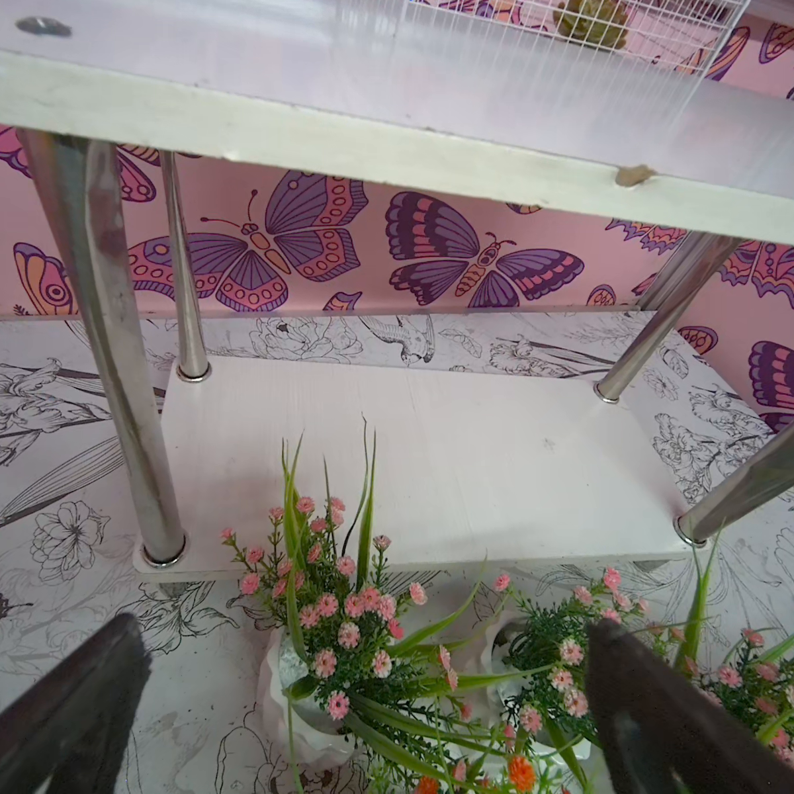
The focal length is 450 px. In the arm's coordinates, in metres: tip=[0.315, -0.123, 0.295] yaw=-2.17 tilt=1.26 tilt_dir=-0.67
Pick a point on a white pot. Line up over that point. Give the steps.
White pot: at (323, 751)
Spot straight below the gripper: (276, 792)
Offset right in the picture ≈ 0.021 m
Offset up in the picture ≈ 0.010 m
Picture right, in the arm's axes = (cos(yaw), sin(yaw)) = (cos(-2.17), sin(-2.17)) = (-0.564, -0.826)
Picture up, in the arm's axes = (-sin(yaw), cos(yaw)) = (0.826, -0.564)
Move = offset right × picture right + offset up × picture up = 0.021 × (-0.564, -0.826) + 0.010 × (0.826, -0.564) = (-0.004, -0.023) m
Goal = tip + move = (0.315, -0.123) + (-0.004, -0.023) = (0.311, -0.146) m
Length of the move = √((-0.004)² + (-0.023)²) = 0.023 m
Lined up before the move (within 0.02 m)? 0.023 ≥ 0.02, so no
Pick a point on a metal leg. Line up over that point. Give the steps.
Metal leg: at (72, 163)
Spot straight below the gripper: (276, 792)
Offset right in the picture ≈ -0.092 m
Offset up in the picture ≈ 0.099 m
Picture right, in the arm's axes = (cos(yaw), sin(yaw)) = (cos(-2.17), sin(-2.17)) = (-0.564, -0.826)
Picture up, in the arm's axes = (-sin(yaw), cos(yaw)) = (0.826, -0.564)
Move = offset right × picture right + offset up × picture up = -0.092 × (-0.564, -0.826) + 0.099 × (0.826, -0.564) = (0.134, 0.020) m
Goal = tip + move = (0.315, -0.123) + (0.134, 0.020) = (0.449, -0.103) m
Length of the move = √(0.134² + 0.020²) = 0.135 m
Lined up before the move (within 0.02 m)? 0.135 ≥ 0.02, so no
